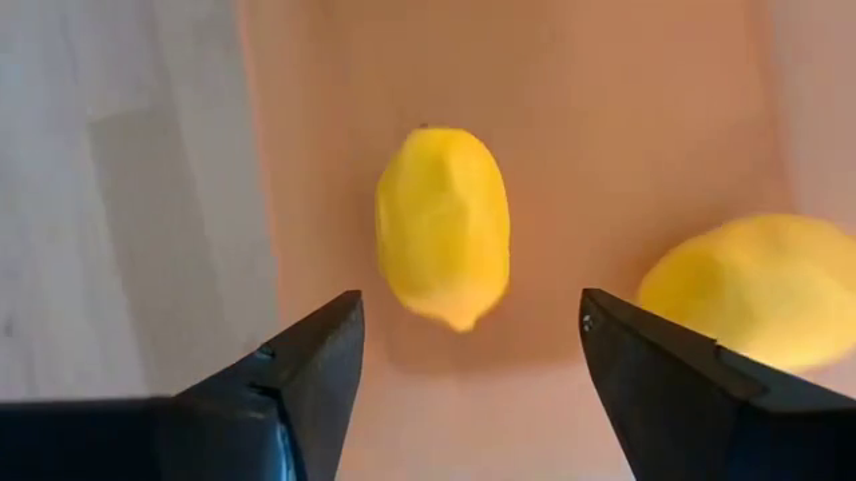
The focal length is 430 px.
Determine the left-right offset of the lemon at (442, 205) from the fingertips. Measure in cm.
left: 0.6 centimeters
Should the arm shift up or down, in the image from its camera, to be aimed at the lemon at (442, 205)?
A. up
B. down
A. up
How far forward, along the gripper's axis, is the lemon at (442, 205) from the tips of the jaws?
A. 5.5 centimeters
B. 3.4 centimeters
B. 3.4 centimeters
